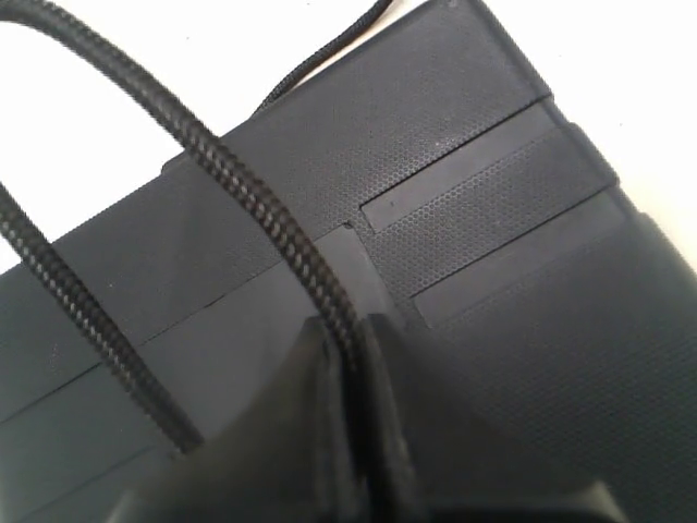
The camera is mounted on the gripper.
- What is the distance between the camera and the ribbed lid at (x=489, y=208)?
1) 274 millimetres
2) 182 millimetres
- 2) 182 millimetres
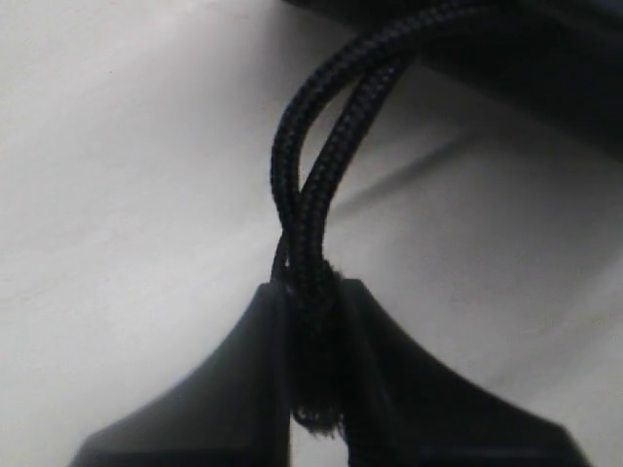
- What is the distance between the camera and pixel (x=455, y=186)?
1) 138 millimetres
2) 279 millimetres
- 2) 279 millimetres
